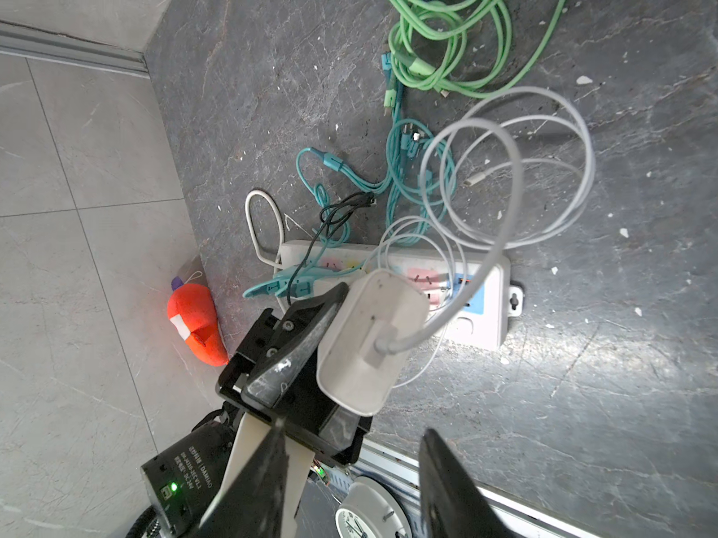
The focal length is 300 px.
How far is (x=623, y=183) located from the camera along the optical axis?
0.704 ft

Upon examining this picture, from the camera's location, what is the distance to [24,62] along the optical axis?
0.547 m

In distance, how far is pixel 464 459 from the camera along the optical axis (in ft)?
1.180

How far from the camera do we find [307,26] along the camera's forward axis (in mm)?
348

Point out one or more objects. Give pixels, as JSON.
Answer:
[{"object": "white power strip", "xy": [491, 288]}, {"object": "white cable", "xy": [505, 154]}]

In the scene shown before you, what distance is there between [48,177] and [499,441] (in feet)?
2.799

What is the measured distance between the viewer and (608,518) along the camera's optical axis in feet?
0.903

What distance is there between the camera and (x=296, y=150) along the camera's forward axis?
0.409 meters

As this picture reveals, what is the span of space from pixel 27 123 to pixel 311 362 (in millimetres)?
748

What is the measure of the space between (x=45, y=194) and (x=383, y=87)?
67.2cm

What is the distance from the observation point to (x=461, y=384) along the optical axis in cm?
33.7

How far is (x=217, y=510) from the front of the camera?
0.062 m

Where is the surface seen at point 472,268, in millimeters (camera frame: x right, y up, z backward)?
(99, 0, -266)

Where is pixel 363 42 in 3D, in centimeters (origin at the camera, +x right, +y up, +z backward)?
(0.4, 21.9, -31.1)

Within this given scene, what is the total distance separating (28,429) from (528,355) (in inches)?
32.43

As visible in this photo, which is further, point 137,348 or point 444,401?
point 137,348

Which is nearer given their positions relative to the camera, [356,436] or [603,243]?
[356,436]

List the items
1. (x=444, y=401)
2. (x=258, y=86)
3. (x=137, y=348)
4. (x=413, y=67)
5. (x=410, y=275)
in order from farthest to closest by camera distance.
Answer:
(x=137, y=348), (x=258, y=86), (x=444, y=401), (x=410, y=275), (x=413, y=67)
